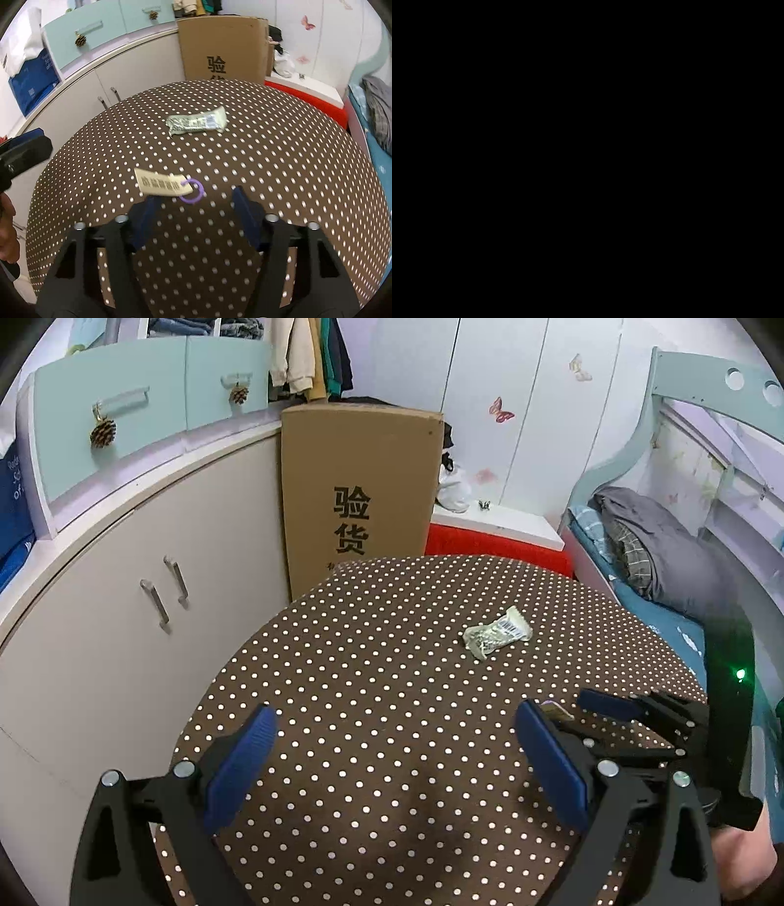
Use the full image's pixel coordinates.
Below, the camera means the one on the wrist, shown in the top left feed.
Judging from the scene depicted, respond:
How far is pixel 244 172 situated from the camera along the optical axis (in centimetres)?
13.9

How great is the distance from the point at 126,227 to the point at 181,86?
25.1cm

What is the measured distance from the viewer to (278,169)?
135 mm

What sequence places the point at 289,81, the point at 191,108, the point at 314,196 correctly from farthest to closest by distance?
the point at 289,81 > the point at 191,108 > the point at 314,196

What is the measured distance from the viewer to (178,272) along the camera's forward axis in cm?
8.8

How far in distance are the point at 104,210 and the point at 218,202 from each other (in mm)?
116

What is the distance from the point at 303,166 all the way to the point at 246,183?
0.232 ft

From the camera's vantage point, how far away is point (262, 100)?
21.0 cm

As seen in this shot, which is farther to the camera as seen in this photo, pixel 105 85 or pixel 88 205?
pixel 105 85

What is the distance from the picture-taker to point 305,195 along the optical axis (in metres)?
0.113

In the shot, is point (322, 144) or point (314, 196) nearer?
point (314, 196)

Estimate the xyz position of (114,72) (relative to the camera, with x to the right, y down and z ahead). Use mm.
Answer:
(-351, -338, 514)

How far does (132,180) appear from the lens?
14.8 centimetres

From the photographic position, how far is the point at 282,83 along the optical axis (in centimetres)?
92.0

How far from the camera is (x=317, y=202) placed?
0.342 ft

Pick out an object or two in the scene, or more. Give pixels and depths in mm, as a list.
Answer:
- crosswise paper tag [161,184]: 126 mm

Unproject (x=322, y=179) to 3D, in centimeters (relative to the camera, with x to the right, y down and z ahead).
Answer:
(13.3, 3.1, 11.7)

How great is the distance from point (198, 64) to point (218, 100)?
69.8cm
